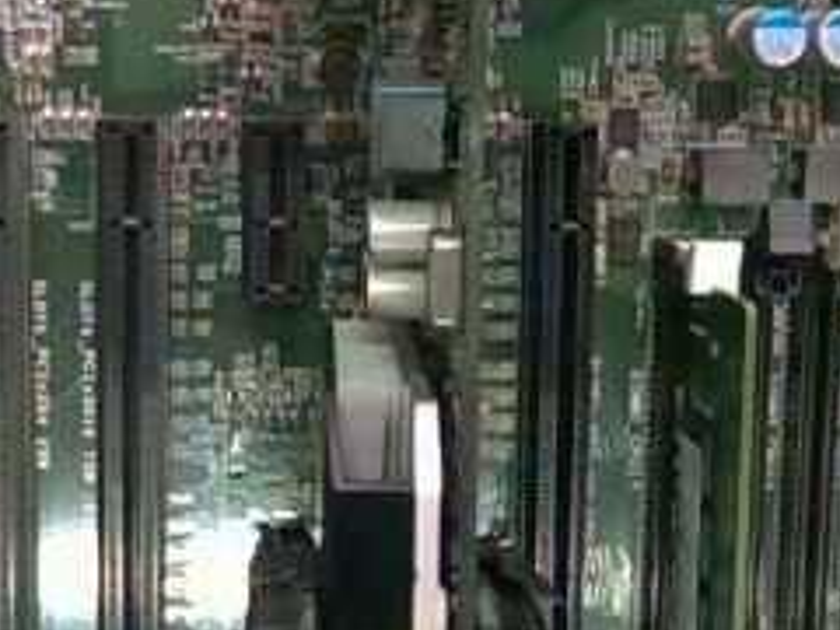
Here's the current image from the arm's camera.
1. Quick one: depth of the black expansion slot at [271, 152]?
about 19.8 cm
